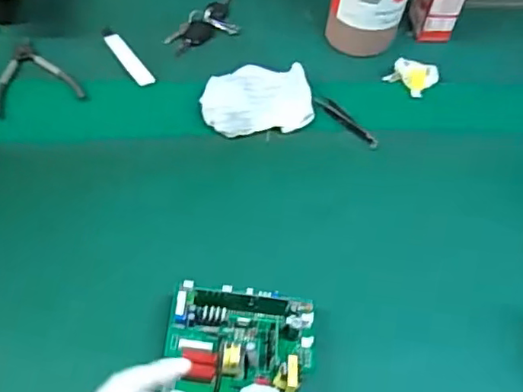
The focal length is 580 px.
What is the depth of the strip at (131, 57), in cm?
73.3
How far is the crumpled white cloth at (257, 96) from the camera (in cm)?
67.5
